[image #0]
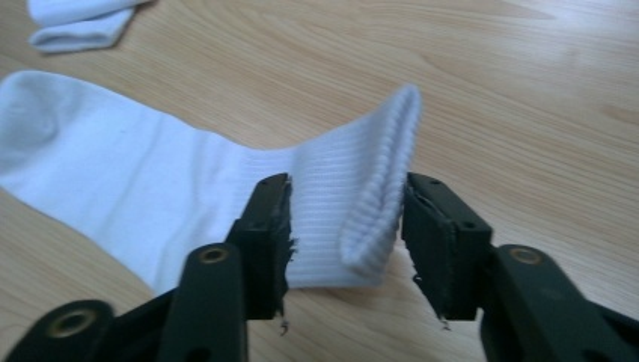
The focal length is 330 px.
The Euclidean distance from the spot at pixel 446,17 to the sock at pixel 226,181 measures 16.2 cm.
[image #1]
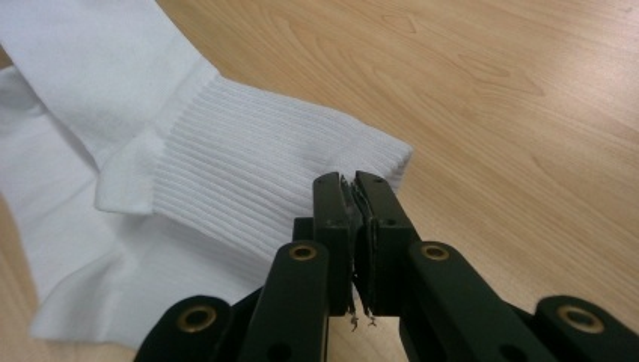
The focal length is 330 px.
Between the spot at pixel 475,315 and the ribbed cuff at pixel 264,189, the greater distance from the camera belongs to the ribbed cuff at pixel 264,189.
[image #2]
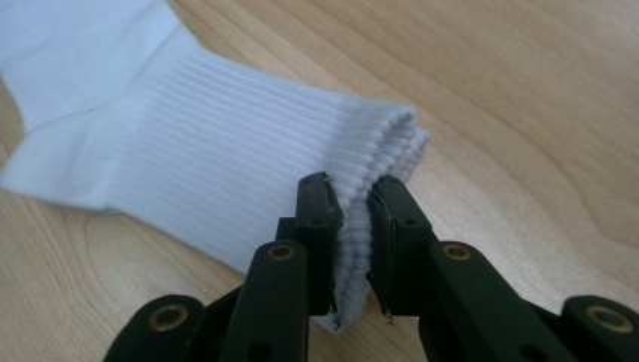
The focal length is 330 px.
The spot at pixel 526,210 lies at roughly 11.3 cm from the camera.
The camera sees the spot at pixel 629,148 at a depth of 11.4 cm.
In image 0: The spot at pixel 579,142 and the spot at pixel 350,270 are 12.8 cm apart.
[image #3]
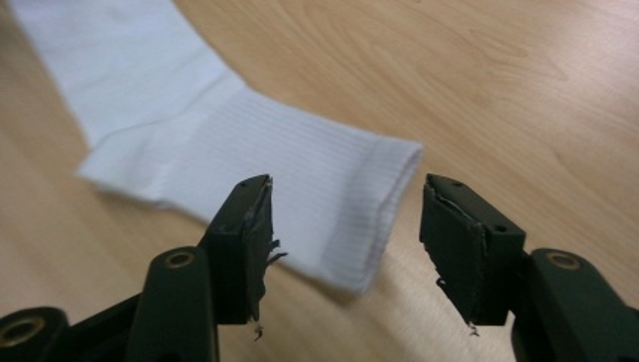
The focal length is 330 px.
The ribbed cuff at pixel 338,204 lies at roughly 15.5 cm from the camera.
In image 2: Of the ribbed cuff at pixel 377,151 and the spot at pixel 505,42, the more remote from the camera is the spot at pixel 505,42.
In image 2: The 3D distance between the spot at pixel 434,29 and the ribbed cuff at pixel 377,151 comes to 7.6 cm.
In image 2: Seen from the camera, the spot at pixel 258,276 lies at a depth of 6.2 cm.
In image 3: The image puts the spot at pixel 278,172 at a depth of 16.3 cm.
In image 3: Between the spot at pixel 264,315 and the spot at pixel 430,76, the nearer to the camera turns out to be the spot at pixel 264,315.
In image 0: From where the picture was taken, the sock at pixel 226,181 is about 17.7 cm away.
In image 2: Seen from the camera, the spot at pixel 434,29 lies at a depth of 13.6 cm.
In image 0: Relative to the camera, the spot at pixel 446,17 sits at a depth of 19.7 cm.
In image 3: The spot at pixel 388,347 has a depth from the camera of 13.2 cm.
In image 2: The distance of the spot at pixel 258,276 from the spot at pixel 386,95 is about 9.4 cm.
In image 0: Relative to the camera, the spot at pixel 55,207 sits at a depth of 18.8 cm.
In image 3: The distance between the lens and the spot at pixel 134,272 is 14.7 cm.
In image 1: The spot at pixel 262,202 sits 13.1 cm from the camera.
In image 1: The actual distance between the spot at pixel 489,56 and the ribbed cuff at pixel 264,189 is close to 19.7 cm.
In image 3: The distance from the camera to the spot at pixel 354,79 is 18.8 cm.
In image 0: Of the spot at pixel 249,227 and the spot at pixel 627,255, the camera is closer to the spot at pixel 249,227.
